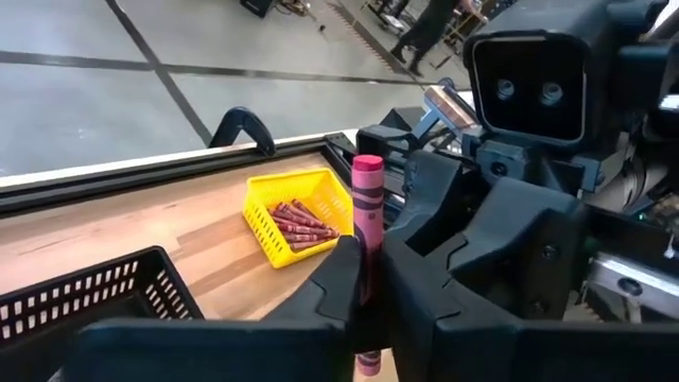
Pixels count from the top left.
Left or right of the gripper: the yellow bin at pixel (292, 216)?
left
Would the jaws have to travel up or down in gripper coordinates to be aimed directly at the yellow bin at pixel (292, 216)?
down
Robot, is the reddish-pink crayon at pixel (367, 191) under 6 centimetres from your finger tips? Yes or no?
Yes.
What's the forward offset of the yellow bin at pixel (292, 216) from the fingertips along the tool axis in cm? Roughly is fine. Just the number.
34
